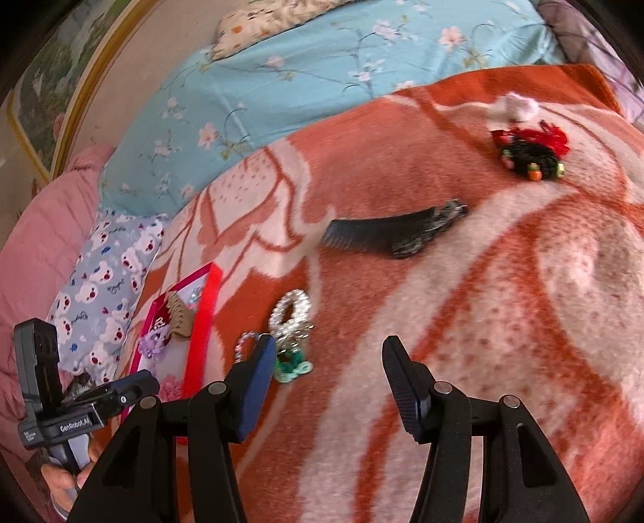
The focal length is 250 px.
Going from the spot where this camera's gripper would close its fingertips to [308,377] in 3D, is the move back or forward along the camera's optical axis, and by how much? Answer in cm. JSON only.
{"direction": "forward", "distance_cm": 6.5}

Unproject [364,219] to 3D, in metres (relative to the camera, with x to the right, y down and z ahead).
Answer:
(0.041, -0.064, 0.269)

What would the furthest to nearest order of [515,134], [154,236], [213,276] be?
[154,236] → [213,276] → [515,134]

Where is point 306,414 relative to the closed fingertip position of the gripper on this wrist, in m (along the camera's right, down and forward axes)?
(-0.016, 0.068, 0.038)

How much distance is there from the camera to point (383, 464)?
11.1 cm

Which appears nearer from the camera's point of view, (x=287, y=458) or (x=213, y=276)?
(x=287, y=458)

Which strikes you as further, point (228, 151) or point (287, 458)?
point (228, 151)

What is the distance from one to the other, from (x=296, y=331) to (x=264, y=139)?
437 millimetres

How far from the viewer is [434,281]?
183 mm

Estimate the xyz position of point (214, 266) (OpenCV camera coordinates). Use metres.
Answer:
(-0.180, -0.016, 0.374)

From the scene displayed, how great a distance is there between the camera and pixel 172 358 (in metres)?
0.323

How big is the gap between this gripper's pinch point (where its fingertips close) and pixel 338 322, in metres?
0.088

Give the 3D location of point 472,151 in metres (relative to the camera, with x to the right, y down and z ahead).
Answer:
(0.170, -0.146, 0.227)

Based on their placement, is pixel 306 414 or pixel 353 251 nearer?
pixel 306 414

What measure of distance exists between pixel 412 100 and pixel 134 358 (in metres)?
0.691

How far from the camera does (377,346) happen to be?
0.177 metres

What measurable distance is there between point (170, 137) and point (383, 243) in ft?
1.860

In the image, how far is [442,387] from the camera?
0.074m

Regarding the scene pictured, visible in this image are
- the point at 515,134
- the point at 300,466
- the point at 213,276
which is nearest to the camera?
the point at 300,466

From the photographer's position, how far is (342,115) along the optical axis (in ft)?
1.286

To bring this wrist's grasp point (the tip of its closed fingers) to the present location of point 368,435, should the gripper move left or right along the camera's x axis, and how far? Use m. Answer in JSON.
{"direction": "right", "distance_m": 0.025}

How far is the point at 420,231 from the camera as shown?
0.707ft

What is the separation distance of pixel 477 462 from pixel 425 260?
0.160m

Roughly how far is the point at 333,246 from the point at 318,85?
1.153 ft

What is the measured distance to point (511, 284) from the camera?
0.140 m

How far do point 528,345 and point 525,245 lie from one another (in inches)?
3.28

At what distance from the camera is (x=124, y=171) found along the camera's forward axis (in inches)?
20.06
